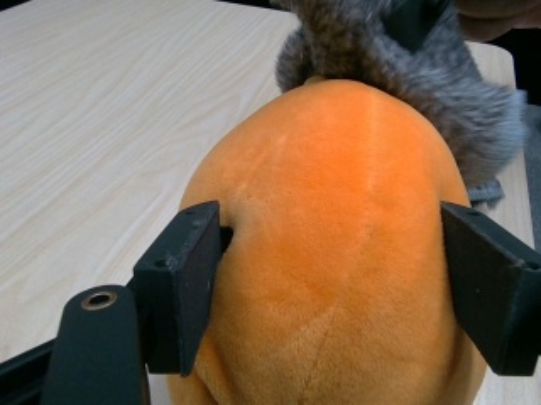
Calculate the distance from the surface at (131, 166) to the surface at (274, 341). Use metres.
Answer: 0.218 m
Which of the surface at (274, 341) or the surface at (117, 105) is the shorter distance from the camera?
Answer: The surface at (274, 341) is closer.
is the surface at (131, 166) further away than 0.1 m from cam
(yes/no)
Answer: Yes
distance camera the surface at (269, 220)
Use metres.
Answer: 0.088 m.
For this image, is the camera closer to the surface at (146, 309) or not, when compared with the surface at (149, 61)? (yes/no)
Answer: Yes
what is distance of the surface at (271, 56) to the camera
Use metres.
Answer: 0.383 m or so.
